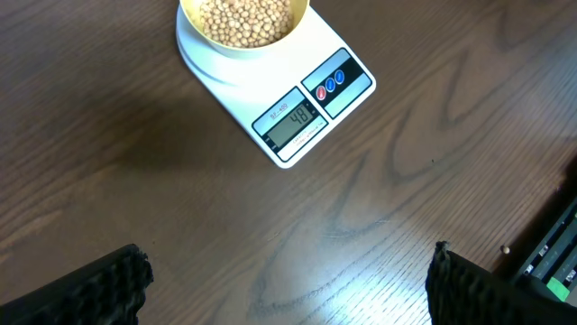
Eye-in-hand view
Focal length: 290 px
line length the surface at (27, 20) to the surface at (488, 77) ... 55.6 centimeters
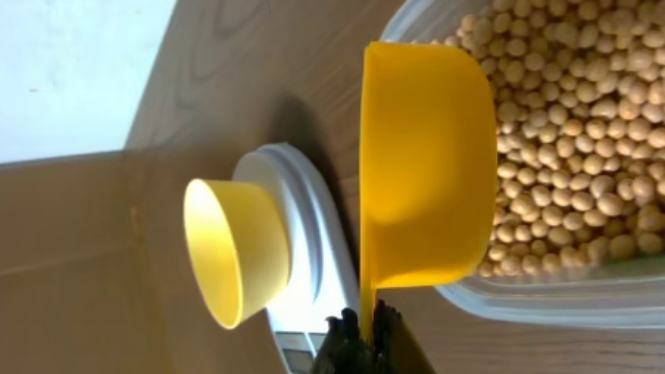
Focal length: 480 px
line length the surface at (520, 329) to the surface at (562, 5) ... 16.4 centimeters
